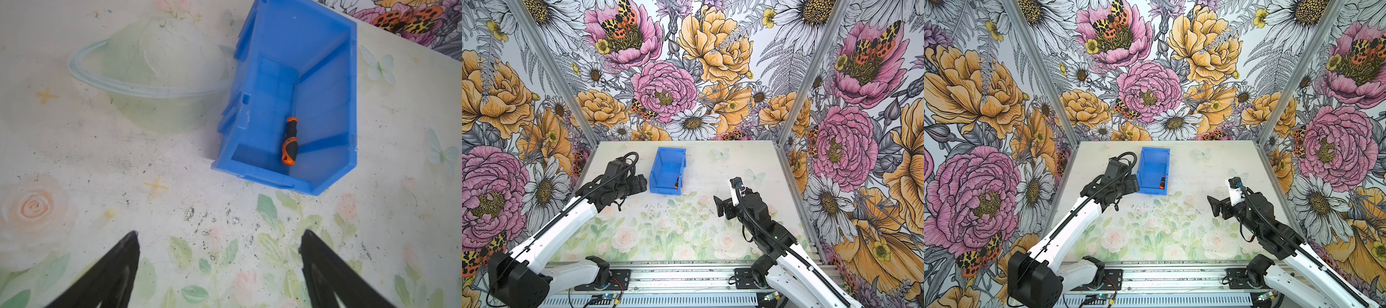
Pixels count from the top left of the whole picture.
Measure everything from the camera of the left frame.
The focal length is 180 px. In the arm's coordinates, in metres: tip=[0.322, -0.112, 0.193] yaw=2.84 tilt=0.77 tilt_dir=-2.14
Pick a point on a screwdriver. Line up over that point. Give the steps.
Screwdriver: at (291, 142)
Where the gripper would land: (189, 211)
Gap right in the picture: about 0.158 m
Gap up in the picture: about 0.097 m
Picture right, in the arm's axes = (cos(yaw), sin(yaw)) = (cos(2.84), sin(2.84)) = (-0.955, 0.297)
Picture up, in the arm's axes = (-sin(yaw), cos(yaw)) = (-0.297, -0.955)
Move = gap right * picture right + gap up * picture up = 0.158 * (-0.955, 0.297) + 0.097 * (-0.297, -0.955) = (-0.180, -0.046) m
Goal = tip + move = (0.322, -0.112) + (-0.180, -0.046) = (0.142, -0.158) m
Length of the move = sqrt((-0.180)^2 + (-0.046)^2) = 0.186 m
Lined up to begin with (within 0.02 m)? 0.186 >= 0.02, so no
